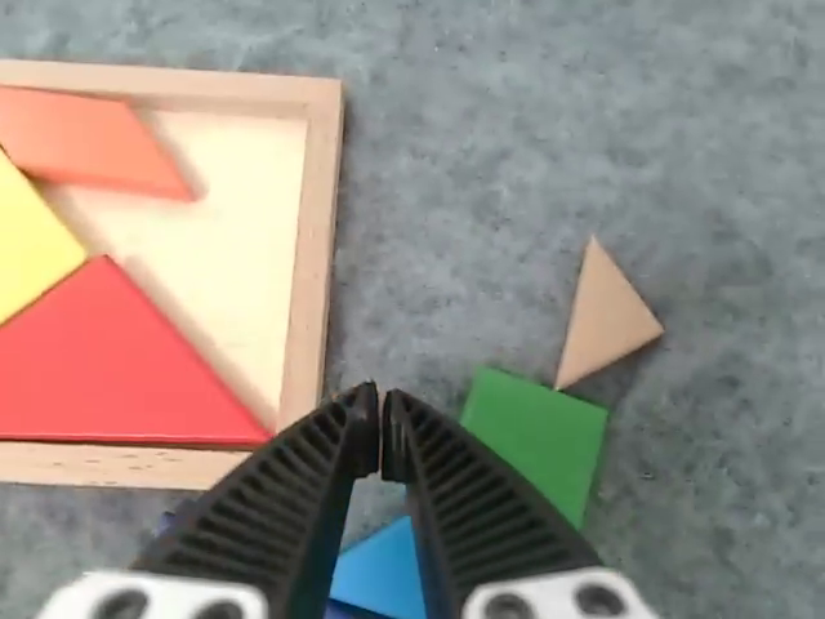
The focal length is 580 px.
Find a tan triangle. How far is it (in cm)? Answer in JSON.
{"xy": [605, 316], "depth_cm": 16.1}
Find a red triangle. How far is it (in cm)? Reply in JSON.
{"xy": [117, 368], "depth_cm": 15.0}
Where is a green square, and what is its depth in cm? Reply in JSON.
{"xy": [535, 432], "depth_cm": 14.9}
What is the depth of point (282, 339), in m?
0.161
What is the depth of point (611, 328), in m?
0.160
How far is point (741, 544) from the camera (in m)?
0.148
